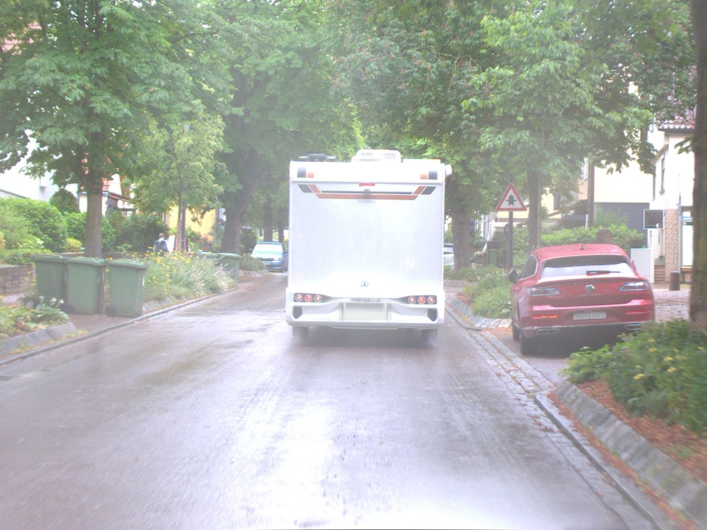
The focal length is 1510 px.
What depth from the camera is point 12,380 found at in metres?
16.5

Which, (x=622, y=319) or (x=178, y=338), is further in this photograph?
(x=178, y=338)

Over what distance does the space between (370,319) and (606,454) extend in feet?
32.9

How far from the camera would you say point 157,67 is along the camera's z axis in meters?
28.8

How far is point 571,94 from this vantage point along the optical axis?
28.9 m

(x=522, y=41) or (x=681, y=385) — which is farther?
(x=522, y=41)

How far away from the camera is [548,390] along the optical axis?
52.5 feet

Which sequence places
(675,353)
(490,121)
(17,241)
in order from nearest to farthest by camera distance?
(675,353) < (490,121) < (17,241)

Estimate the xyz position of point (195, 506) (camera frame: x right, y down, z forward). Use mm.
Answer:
(-911, 1389, 8769)

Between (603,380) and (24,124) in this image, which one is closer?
(603,380)

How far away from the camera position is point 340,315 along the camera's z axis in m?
20.9

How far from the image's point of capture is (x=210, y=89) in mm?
31605

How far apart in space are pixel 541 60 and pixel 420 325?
32.0ft

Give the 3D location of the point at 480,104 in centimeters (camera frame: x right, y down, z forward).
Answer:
(242, -303, 2878)

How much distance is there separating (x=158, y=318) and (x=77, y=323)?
537 centimetres

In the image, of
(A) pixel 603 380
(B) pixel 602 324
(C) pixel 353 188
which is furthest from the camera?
(C) pixel 353 188

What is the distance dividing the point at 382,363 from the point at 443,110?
10984 millimetres

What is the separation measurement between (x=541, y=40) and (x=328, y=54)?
2760 centimetres

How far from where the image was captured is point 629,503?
928 centimetres

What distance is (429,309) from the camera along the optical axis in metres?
20.8

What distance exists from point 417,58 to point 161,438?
77.1ft

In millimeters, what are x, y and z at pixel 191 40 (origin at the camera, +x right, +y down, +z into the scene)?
(-3379, -4660, 31708)

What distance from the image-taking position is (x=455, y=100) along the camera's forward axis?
3155cm
